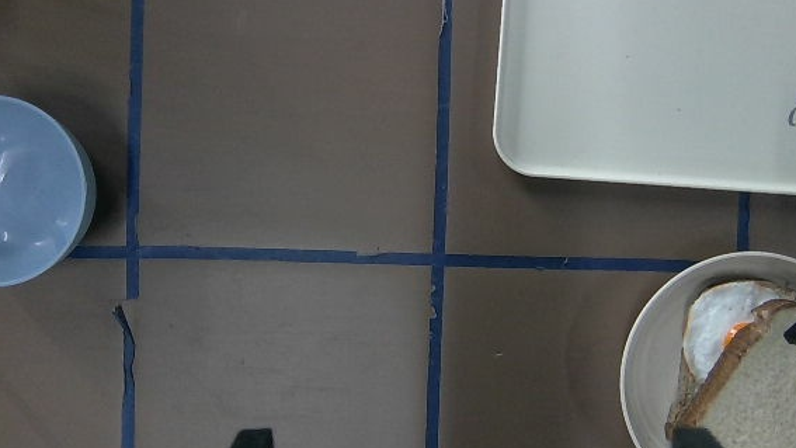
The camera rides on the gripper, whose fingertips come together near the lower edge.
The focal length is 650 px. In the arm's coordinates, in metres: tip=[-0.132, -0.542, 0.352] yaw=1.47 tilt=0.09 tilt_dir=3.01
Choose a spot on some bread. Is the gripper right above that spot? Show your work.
Bread: pixel (770, 409)
Going straight down, the gripper lands at: (431, 277)
Gap right in the picture: about 0.247 m
Gap up in the picture: about -0.095 m
Picture right, in the arm's axes = (cos(yaw), sin(yaw)) = (cos(1.47), sin(1.47)) = (0.101, 0.995)
Picture up, in the arm's axes = (-sin(yaw), cos(yaw)) = (-0.995, 0.101)
Move = gap right * picture right + gap up * picture up = 0.247 * (0.101, 0.995) + (-0.095) * (-0.995, 0.101) = (0.119, 0.236) m
Goal = tip + move = (-0.132, -0.542) + (0.119, 0.236) = (-0.013, -0.306) m
Distance to move = sqrt(0.119^2 + 0.236^2) = 0.264 m
Lined up (within 0.02 m)? 0.264 >= 0.02, so no
